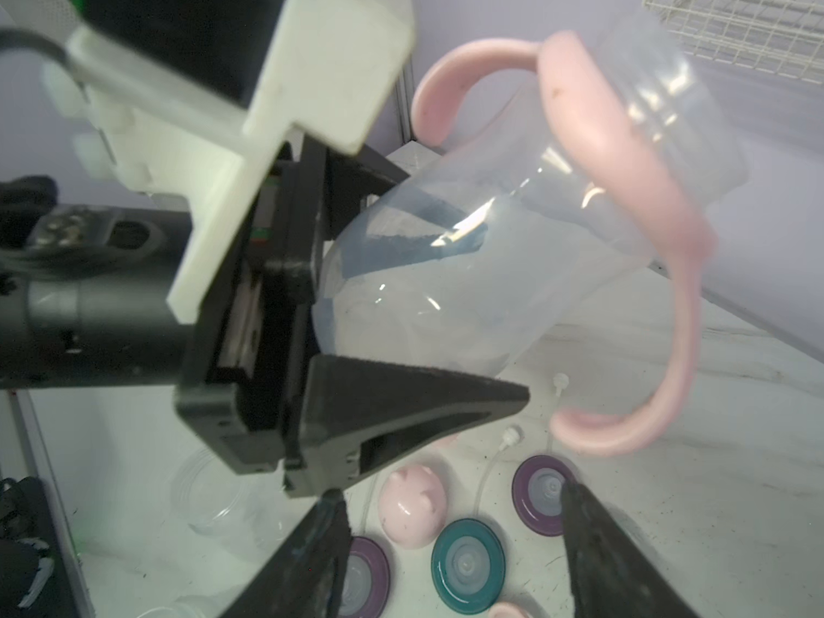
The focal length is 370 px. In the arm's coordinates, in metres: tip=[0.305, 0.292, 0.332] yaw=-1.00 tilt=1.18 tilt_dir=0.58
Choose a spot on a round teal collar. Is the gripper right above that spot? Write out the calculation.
Round teal collar: pixel (466, 565)
Going straight down, the gripper lands at: (461, 600)
Error right in the picture ≈ 0.005 m
Error up in the picture ≈ 0.023 m
Picture right, in the arm's axes = (cos(yaw), sin(yaw)) = (cos(-1.00), sin(-1.00)) = (0.540, -0.841)
Picture up, in the arm's axes = (-sin(yaw), cos(yaw)) = (0.841, 0.540)
Move = error right × picture right + error up × picture up = 0.005 × (0.540, -0.841) + 0.023 × (0.841, 0.540) = (0.022, 0.008) m
New position = tip + move = (0.305, 0.292) + (0.022, 0.008) = (0.327, 0.300) m
Length of the move = √(0.022² + 0.008²) = 0.023 m
Lined up (within 0.02 m)? 0.023 ≥ 0.02, so no
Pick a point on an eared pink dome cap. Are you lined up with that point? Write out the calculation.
Eared pink dome cap: pixel (412, 510)
Going straight down, the gripper lands at: (461, 600)
Error right in the picture ≈ -0.043 m
Error up in the picture ≈ 0.059 m
Picture right, in the arm's axes = (cos(yaw), sin(yaw)) = (cos(-1.00), sin(-1.00)) = (0.540, -0.841)
Picture up, in the arm's axes = (-sin(yaw), cos(yaw)) = (0.841, 0.540)
Move = error right × picture right + error up × picture up = -0.043 × (0.540, -0.841) + 0.059 × (0.841, 0.540) = (0.026, 0.068) m
New position = tip + move = (0.305, 0.292) + (0.026, 0.068) = (0.331, 0.360) m
Length of the move = √(0.026² + 0.068²) = 0.073 m
Lined up (within 0.02 m)? 0.073 ≥ 0.02, so no
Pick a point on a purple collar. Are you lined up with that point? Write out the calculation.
Purple collar: pixel (543, 497)
Going straight down, the gripper lands at: (461, 600)
Error right in the picture ≈ 0.082 m
Error up in the picture ≈ 0.076 m
Picture right, in the arm's axes = (cos(yaw), sin(yaw)) = (cos(-1.00), sin(-1.00)) = (0.540, -0.841)
Picture up, in the arm's axes = (-sin(yaw), cos(yaw)) = (0.841, 0.540)
Move = error right × picture right + error up × picture up = 0.082 × (0.540, -0.841) + 0.076 × (0.841, 0.540) = (0.108, -0.028) m
New position = tip + move = (0.305, 0.292) + (0.108, -0.028) = (0.413, 0.264) m
Length of the move = √(0.108² + (-0.028)²) = 0.112 m
Lined up (within 0.02 m)? 0.112 ≥ 0.02, so no
